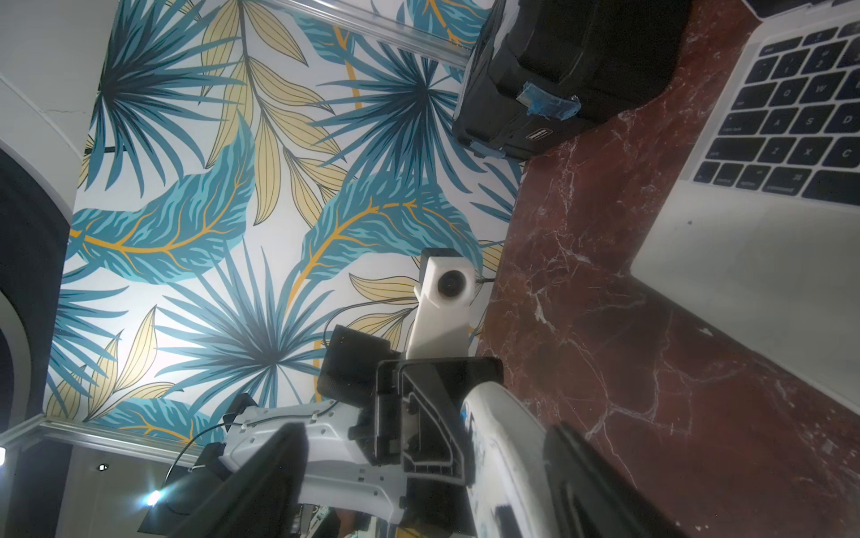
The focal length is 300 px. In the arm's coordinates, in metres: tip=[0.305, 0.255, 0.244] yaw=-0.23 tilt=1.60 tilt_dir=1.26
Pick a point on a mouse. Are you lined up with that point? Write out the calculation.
Mouse: pixel (503, 443)
Where the gripper would land, going straight down: (531, 465)
Offset right in the picture ≈ -0.008 m
Offset up in the picture ≈ 0.013 m
Picture right, in the arm's axes = (cos(yaw), sin(yaw)) = (cos(-0.23), sin(-0.23)) = (0.974, -0.228)
Picture up, in the arm's axes = (-sin(yaw), cos(yaw)) = (0.228, 0.974)
Move = offset right × picture right + offset up × picture up = -0.008 × (0.974, -0.228) + 0.013 × (0.228, 0.974) = (-0.005, 0.014) m
Target = tip + move = (0.305, 0.255) + (-0.005, 0.014) = (0.300, 0.269) m
Length of the move = √((-0.005)² + 0.014²) = 0.015 m
Lined up (within 0.02 m)? 0.015 < 0.02, so yes
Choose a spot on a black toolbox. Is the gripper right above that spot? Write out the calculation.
Black toolbox: pixel (572, 60)
Where the gripper would land, going straight down: (531, 465)
Offset right in the picture ≈ 0.192 m
Offset up in the picture ≈ 0.304 m
Picture right, in the arm's axes = (cos(yaw), sin(yaw)) = (cos(-0.23), sin(-0.23)) = (0.974, -0.228)
Picture up, in the arm's axes = (-sin(yaw), cos(yaw)) = (0.228, 0.974)
Move = offset right × picture right + offset up × picture up = 0.192 × (0.974, -0.228) + 0.304 × (0.228, 0.974) = (0.256, 0.252) m
Target = tip + move = (0.305, 0.255) + (0.256, 0.252) = (0.561, 0.507) m
Length of the move = √(0.256² + 0.252²) = 0.359 m
Lined up (within 0.02 m)? 0.359 ≥ 0.02, so no
